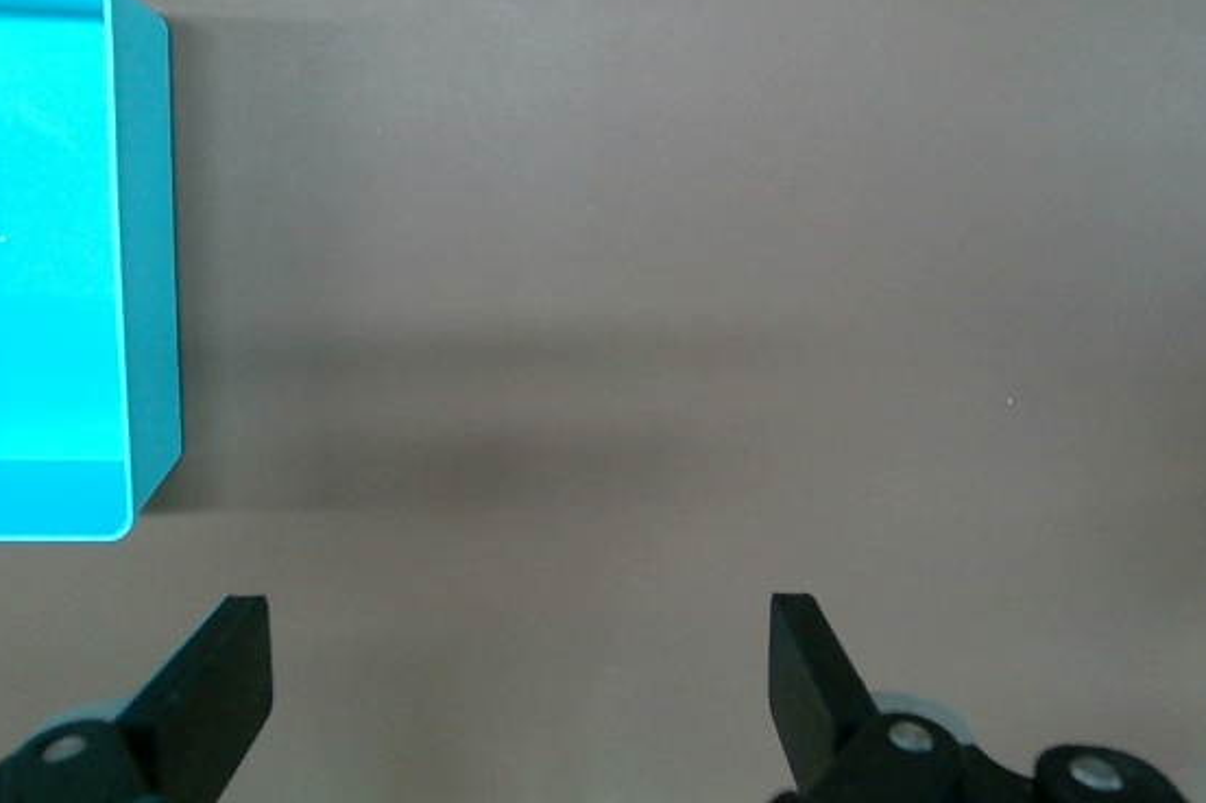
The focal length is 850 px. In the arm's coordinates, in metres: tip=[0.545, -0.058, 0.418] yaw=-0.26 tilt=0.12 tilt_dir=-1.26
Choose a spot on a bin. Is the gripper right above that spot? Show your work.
Bin: at (145, 282)
Where the gripper would land: (519, 264)
Offset right in the picture ≈ -0.225 m
Offset up in the picture ≈ 0.004 m
Picture right, in the arm's axes = (cos(yaw), sin(yaw)) = (cos(-0.26), sin(-0.26)) = (0.966, -0.257)
Picture up, in the arm's axes = (-sin(yaw), cos(yaw)) = (0.257, 0.966)
Move = offset right * picture right + offset up * picture up = -0.225 * (0.966, -0.257) + 0.004 * (0.257, 0.966) = (-0.216, 0.062) m
Target = tip + move = (0.545, -0.058) + (-0.216, 0.062) = (0.329, 0.004) m
Distance to move = sqrt((-0.216)^2 + 0.062^2) = 0.225 m
Lined up (within 0.02 m)? 0.225 >= 0.02, so no
